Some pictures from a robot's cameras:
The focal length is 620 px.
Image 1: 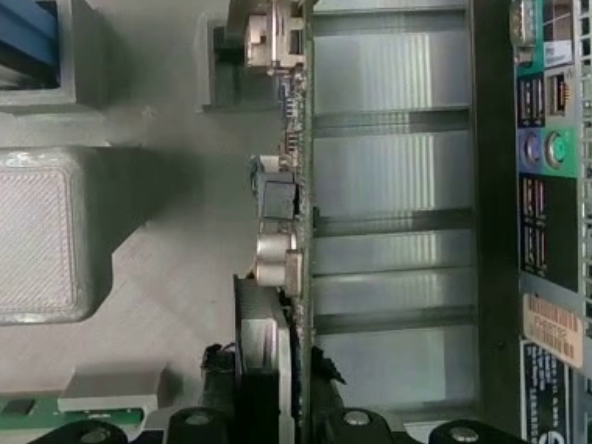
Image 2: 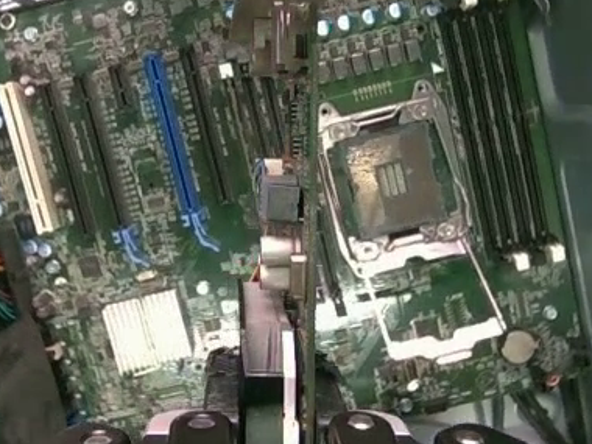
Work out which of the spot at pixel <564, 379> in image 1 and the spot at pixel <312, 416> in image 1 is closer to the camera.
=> spot at pixel <312, 416> in image 1
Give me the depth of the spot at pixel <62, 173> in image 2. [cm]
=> 33.9
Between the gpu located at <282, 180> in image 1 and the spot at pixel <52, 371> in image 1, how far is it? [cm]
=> 14.9
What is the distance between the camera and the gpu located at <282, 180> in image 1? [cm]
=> 14.1
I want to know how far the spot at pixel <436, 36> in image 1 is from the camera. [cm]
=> 24.3
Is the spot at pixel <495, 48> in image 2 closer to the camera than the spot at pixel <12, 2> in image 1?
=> No.
